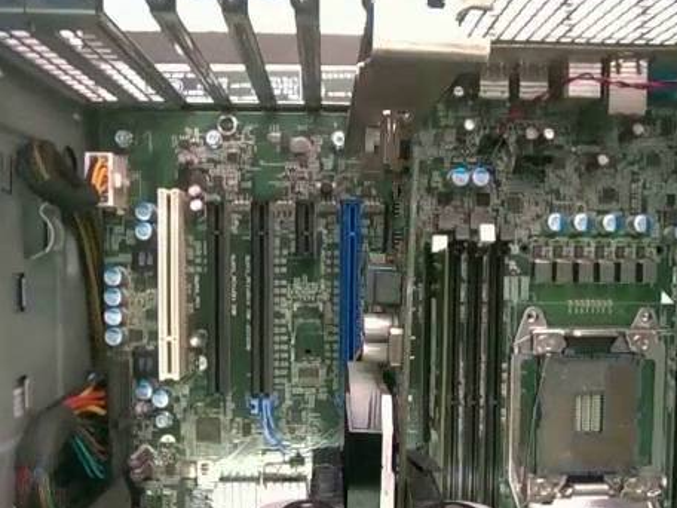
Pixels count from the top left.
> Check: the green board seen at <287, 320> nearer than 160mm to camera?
No.
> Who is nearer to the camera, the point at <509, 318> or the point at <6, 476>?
The point at <6, 476>.
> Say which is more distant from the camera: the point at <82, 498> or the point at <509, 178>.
The point at <509, 178>.
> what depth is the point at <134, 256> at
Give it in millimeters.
Around 272mm.
